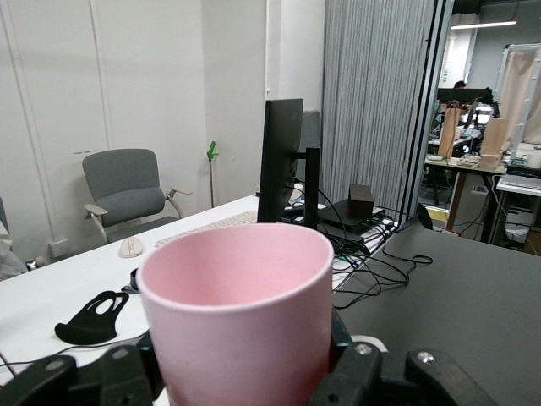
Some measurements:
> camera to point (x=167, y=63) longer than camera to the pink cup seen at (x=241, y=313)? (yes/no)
yes
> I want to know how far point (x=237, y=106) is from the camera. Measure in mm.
2403
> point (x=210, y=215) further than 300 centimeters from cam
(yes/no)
no
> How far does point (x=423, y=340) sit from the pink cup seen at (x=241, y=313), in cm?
71.0
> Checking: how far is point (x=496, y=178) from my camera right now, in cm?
221.7
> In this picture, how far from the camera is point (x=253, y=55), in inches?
87.3
